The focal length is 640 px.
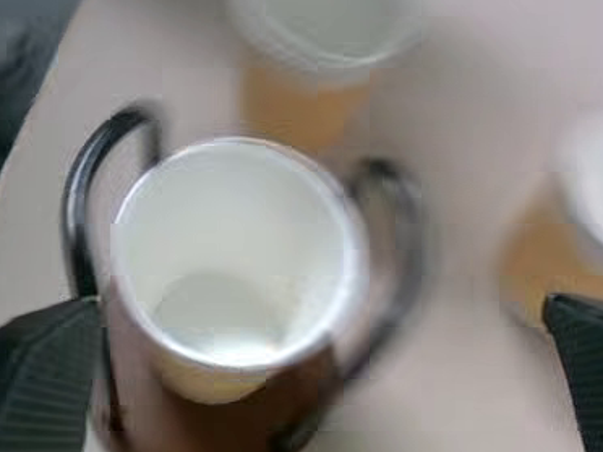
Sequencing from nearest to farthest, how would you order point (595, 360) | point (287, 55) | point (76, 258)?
point (595, 360) → point (76, 258) → point (287, 55)

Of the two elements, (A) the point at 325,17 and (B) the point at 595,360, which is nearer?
(B) the point at 595,360

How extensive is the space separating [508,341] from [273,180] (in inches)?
6.17

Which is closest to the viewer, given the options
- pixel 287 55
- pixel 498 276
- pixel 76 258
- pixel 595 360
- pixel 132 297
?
pixel 595 360

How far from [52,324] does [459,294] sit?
10.29 inches

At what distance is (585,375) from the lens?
0.094 m

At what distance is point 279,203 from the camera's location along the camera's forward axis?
0.230 m

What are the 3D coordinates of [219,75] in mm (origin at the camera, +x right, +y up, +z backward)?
(-45, 82, -352)

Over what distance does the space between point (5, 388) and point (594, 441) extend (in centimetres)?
7.8

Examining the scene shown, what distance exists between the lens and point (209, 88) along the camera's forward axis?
347 millimetres

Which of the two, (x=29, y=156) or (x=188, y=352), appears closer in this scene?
(x=188, y=352)

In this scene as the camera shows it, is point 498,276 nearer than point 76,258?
No

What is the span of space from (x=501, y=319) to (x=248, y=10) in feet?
0.608

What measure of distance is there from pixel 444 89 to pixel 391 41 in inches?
4.12

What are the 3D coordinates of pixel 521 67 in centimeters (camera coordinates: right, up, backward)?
(13.5, 9.8, -41.3)

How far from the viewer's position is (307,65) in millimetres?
263

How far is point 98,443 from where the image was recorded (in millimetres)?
247

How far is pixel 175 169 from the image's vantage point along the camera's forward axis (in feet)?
0.678

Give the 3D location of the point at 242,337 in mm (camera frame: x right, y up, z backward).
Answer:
(-25, -47, -268)

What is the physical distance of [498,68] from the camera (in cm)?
40.7

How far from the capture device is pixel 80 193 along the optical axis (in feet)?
0.540

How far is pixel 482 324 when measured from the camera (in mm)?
313

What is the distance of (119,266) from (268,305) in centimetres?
9.7
